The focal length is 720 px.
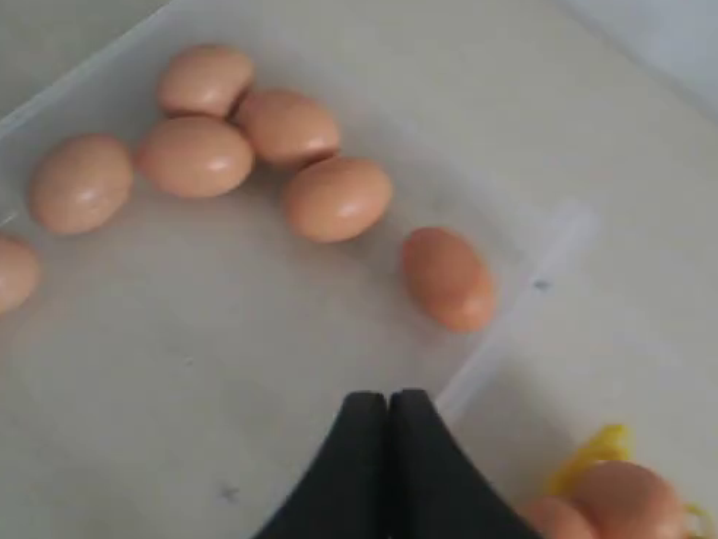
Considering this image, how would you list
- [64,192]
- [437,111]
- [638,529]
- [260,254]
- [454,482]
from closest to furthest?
[454,482] → [638,529] → [64,192] → [260,254] → [437,111]

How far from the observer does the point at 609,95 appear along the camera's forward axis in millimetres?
459

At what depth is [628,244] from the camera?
0.415 metres

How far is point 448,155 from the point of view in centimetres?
42.6

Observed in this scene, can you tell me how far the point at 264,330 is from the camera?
1.218 ft

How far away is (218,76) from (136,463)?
0.197 m

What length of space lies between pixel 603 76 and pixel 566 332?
0.599 ft

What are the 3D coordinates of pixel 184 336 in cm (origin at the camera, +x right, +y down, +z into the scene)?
(-8.8, 3.4, 36.6)

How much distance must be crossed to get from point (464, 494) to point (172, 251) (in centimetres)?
32.0

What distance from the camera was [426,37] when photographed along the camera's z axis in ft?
1.514

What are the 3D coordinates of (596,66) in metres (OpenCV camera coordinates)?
(0.156, -0.133, 0.467)

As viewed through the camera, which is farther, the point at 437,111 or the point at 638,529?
the point at 437,111

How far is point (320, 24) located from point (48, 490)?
1.001ft

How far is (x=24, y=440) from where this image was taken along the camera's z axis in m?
0.341

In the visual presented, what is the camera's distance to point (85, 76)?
0.419 m

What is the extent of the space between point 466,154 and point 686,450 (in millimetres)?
200

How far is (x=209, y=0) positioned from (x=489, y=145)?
0.649ft

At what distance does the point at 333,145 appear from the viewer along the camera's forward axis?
376 millimetres

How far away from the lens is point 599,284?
403 mm

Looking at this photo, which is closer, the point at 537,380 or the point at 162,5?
the point at 537,380

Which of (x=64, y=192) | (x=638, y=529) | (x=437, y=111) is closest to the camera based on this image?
(x=638, y=529)

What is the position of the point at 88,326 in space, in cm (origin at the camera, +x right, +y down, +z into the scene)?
(-13.4, 2.8, 36.3)

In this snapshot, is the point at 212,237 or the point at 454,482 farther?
the point at 212,237
